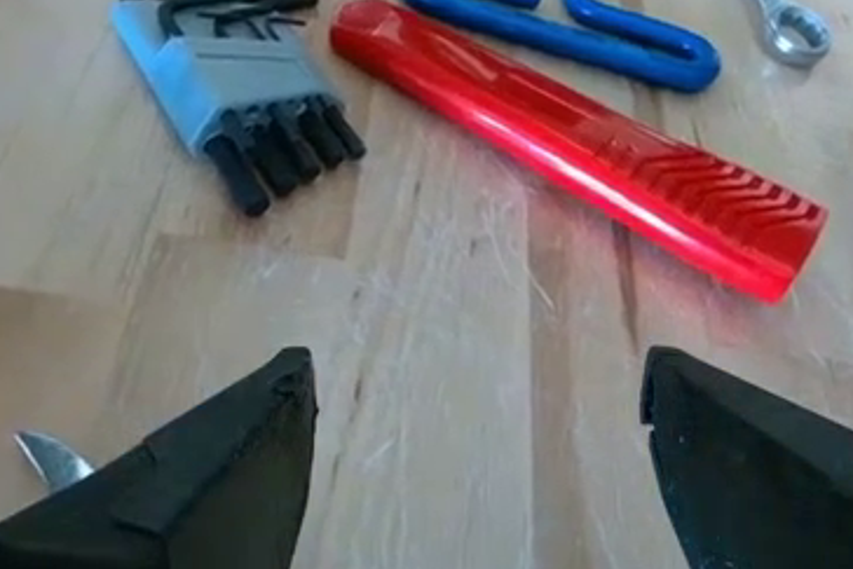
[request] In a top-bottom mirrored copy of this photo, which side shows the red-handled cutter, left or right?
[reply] Right.
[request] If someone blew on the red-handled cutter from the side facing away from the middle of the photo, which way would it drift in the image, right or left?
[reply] Left.
